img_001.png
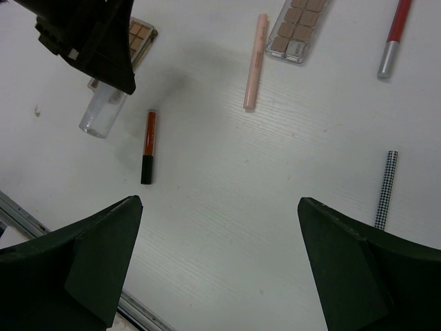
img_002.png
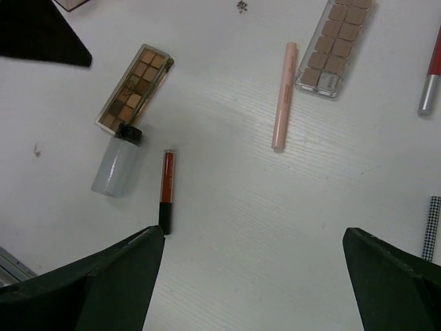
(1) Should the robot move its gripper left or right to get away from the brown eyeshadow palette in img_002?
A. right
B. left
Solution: A
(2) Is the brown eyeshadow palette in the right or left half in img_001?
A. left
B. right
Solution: B
